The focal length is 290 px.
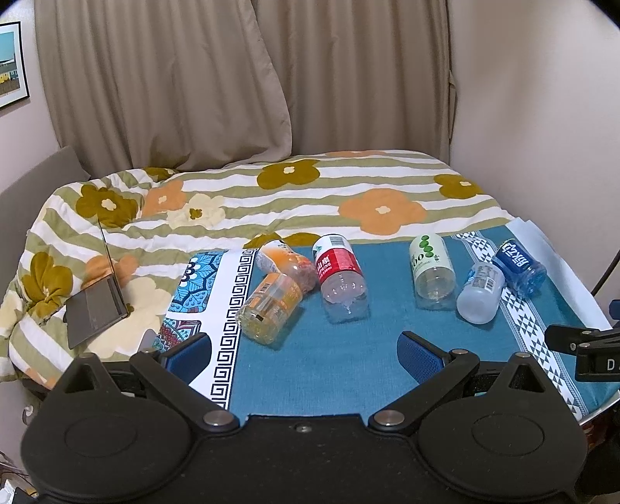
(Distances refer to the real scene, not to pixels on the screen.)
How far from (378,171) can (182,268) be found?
85.4cm

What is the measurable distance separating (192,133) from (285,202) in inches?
29.83

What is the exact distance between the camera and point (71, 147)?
109.7cm

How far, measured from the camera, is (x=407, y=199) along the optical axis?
969 millimetres

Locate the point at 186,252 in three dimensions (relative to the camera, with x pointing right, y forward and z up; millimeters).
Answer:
(-374, 864, 50)

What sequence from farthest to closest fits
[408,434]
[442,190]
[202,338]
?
[442,190], [202,338], [408,434]

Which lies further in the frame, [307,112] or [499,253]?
[307,112]

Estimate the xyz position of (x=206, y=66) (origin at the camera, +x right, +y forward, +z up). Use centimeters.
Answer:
(-46.4, 106.7, 96.1)

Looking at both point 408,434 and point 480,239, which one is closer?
point 408,434

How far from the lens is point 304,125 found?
137.7cm

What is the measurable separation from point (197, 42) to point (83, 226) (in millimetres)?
977

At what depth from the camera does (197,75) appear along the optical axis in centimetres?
109.2

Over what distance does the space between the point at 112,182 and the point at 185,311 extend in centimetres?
119.3

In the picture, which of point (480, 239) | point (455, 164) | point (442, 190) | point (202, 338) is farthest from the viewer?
point (455, 164)

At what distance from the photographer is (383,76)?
1204 mm

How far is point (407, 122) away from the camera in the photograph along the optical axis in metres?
1.385

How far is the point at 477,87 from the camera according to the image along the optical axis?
96.0 centimetres

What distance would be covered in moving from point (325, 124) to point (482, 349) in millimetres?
1370

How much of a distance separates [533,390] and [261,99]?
1.400 m

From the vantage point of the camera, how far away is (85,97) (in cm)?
100.0

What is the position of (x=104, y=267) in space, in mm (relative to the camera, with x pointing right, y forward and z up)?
(-694, 832, 4)

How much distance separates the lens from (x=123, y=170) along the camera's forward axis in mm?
1336

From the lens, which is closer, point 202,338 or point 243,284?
point 202,338
